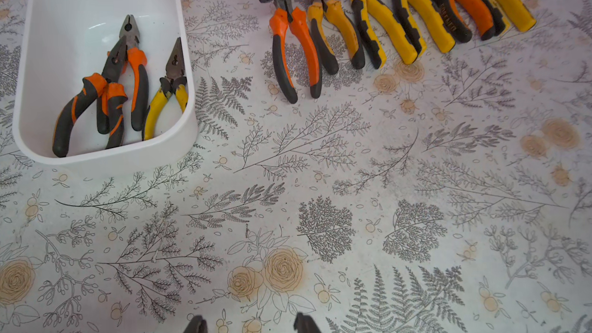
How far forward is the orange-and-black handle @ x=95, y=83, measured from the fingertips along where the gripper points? 8.6 inches
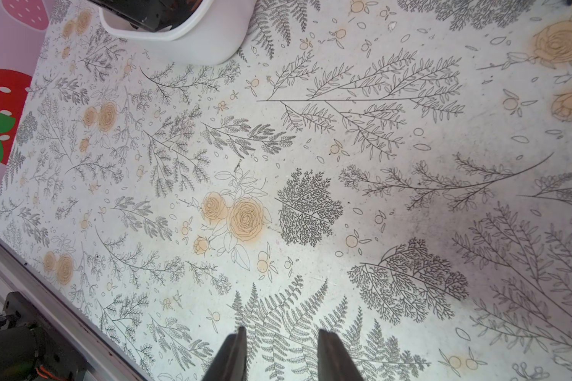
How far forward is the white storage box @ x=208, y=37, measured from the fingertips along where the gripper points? 8.2 inches
